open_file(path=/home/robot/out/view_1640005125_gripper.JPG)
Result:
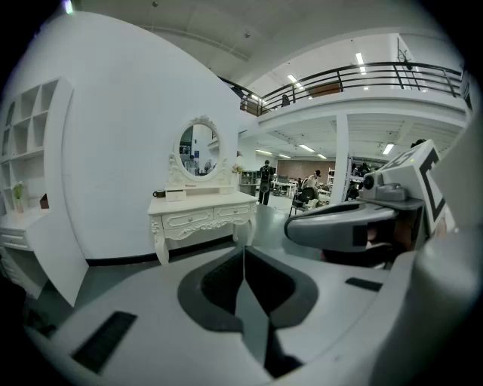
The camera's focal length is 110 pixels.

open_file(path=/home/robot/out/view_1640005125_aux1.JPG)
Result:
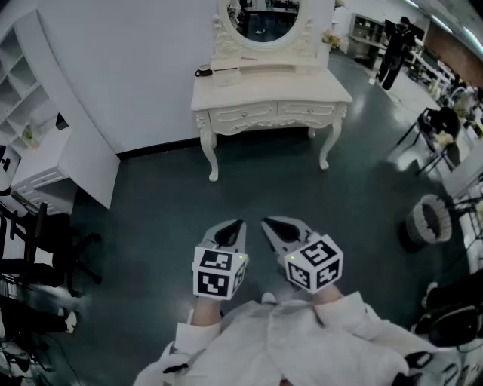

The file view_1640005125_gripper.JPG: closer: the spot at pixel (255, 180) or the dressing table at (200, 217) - The dressing table at (200, 217).
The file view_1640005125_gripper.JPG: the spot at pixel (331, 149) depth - 4.5 m.
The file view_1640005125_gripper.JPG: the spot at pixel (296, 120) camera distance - 2.6 m.
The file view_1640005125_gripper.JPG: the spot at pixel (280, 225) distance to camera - 2.4 m.
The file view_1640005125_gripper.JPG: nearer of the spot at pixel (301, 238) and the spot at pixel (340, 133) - The spot at pixel (301, 238).
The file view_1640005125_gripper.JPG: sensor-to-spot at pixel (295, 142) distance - 4.7 m.
